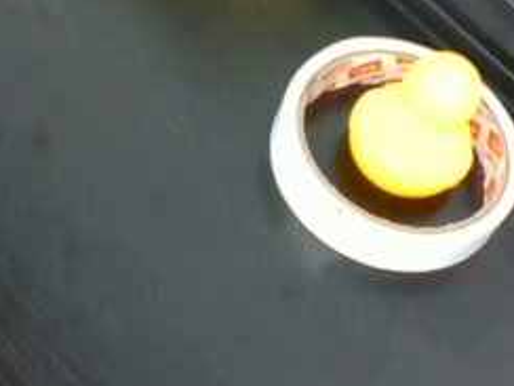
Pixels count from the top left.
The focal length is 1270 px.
Suppose the picture is rotated 270 degrees counterclockwise. Is the tape roll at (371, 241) then in the bottom or top half?
A: bottom B: top

A: bottom

If paint floods the photo upward from the bottom, does the toy duck stay clear of it longer than the tape roll?
A: no B: yes

B: yes

Measuring distance in pixels from the image's bottom edge, which of the tape roll or the toy duck is closer?
A: the tape roll B: the toy duck

A: the tape roll

